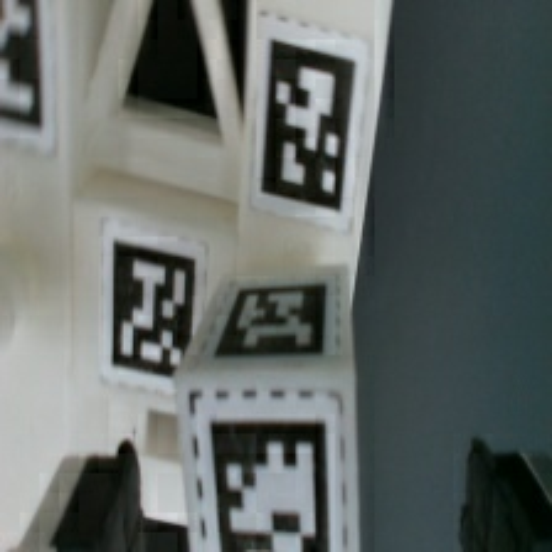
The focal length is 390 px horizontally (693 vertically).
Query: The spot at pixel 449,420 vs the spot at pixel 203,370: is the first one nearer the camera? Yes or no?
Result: no
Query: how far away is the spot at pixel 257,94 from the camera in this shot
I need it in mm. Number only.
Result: 92
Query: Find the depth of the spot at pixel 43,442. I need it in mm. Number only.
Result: 108
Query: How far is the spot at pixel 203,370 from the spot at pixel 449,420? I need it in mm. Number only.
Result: 199
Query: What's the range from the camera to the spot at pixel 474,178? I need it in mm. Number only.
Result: 197
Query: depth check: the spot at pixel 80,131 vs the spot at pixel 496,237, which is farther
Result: spot at pixel 496,237
